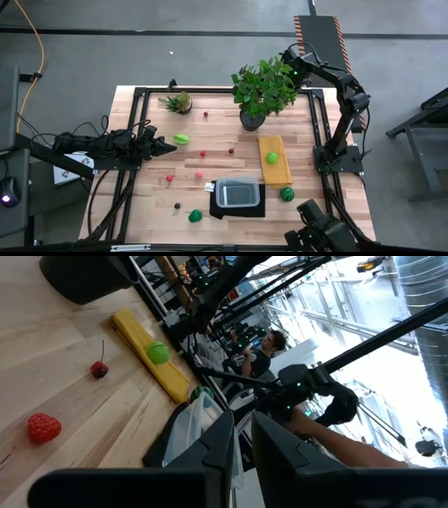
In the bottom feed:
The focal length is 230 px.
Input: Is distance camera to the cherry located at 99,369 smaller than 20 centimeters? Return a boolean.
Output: False
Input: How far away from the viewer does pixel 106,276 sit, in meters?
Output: 0.334
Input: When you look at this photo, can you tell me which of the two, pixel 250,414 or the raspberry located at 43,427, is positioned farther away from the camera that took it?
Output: pixel 250,414
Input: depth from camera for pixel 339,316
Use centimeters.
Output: 430.0
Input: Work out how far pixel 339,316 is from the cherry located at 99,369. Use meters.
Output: 4.797
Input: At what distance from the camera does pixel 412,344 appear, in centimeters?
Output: 303.3
